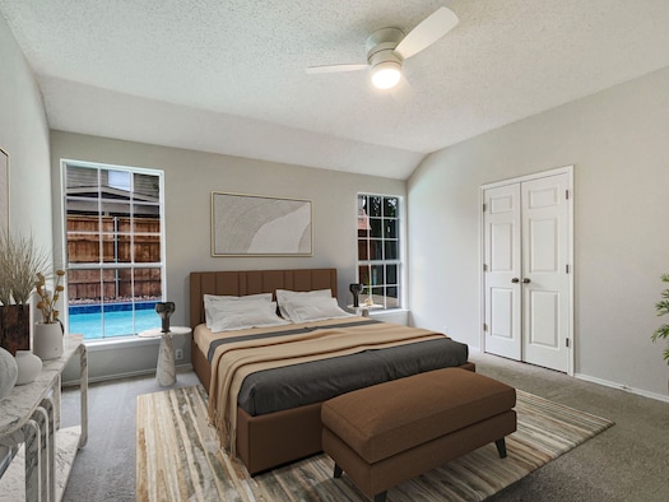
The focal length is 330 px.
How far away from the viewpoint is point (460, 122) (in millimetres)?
4164

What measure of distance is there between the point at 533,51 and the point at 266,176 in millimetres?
3061

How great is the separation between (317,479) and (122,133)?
3817mm

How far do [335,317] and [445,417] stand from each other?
2.23 metres

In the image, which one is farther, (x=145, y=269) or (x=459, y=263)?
(x=459, y=263)

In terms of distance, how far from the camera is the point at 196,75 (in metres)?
2.88

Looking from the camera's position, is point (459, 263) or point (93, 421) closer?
point (93, 421)

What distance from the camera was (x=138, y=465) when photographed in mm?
1964

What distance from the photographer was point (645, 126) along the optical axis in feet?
10.5

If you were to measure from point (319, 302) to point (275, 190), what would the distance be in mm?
1644

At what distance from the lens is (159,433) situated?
7.65 feet

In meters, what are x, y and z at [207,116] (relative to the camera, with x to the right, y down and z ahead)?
(-1.41, -1.47, 3.63)

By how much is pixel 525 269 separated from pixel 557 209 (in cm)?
76

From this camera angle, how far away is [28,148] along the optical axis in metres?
2.47

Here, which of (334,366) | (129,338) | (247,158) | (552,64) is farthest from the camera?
(247,158)

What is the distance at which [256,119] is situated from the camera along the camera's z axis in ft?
12.6

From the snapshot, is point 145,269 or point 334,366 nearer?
point 334,366

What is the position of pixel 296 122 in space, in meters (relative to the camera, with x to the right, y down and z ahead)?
(-0.47, -1.51, 3.97)

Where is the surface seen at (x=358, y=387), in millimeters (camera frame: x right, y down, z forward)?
(161, 950, 2246)

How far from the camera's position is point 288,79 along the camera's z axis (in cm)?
300

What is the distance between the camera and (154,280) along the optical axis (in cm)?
384

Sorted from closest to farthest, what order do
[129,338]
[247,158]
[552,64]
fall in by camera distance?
[552,64] → [129,338] → [247,158]

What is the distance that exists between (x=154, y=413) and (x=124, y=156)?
9.02 feet
